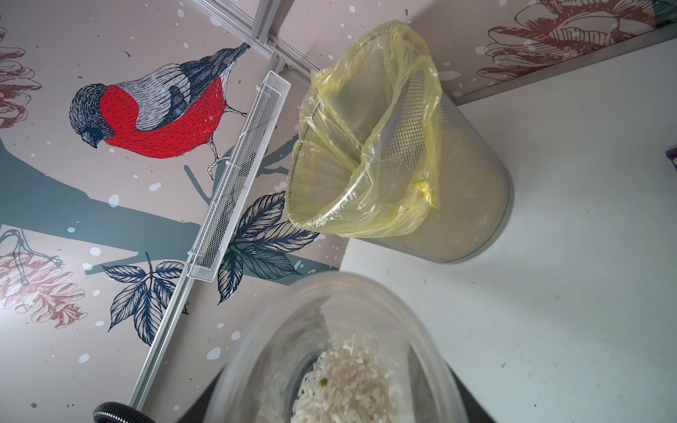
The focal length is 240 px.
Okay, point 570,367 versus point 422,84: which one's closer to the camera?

point 422,84

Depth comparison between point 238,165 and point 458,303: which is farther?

point 238,165

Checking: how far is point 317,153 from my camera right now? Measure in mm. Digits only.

441

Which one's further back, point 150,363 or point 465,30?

point 150,363

